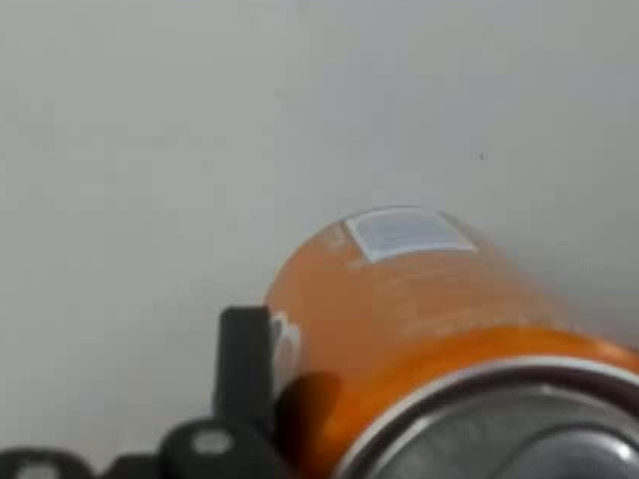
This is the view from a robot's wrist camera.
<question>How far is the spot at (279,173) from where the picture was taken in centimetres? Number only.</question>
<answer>24.9</answer>
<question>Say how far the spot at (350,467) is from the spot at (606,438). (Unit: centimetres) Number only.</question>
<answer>3.1</answer>
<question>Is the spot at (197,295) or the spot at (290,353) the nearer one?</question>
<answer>spot at (290,353)</answer>
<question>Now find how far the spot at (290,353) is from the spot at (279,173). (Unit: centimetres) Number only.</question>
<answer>8.8</answer>
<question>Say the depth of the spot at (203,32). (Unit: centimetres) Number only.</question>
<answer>24.1</answer>
